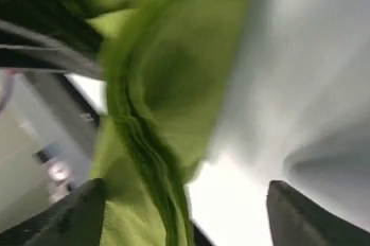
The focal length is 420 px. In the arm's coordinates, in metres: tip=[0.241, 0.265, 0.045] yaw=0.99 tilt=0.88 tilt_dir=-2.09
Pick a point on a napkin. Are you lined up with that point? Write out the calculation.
Napkin: pixel (148, 157)
Where the gripper would land if lowered straight down: (185, 185)
Offset right in the image ≈ -0.005 m
Offset up in the image ≈ 0.023 m
Image right, in the arm's axes = (cos(yaw), sin(yaw)) = (cos(0.99), sin(0.99)) = (0.549, 0.836)
Image up, in the arm's axes = (-sin(yaw), cos(yaw)) = (-0.836, 0.549)
Move = offset right × image right + offset up × image up = -0.005 × (0.549, 0.836) + 0.023 × (-0.836, 0.549) = (-0.022, 0.008) m
Goal = tip + move = (0.241, 0.265) + (-0.022, 0.008) = (0.219, 0.273) m
Length of the move = √((-0.022)² + 0.008²) = 0.023 m
Lined up (within 0.02 m)? 0.023 ≥ 0.02, so no
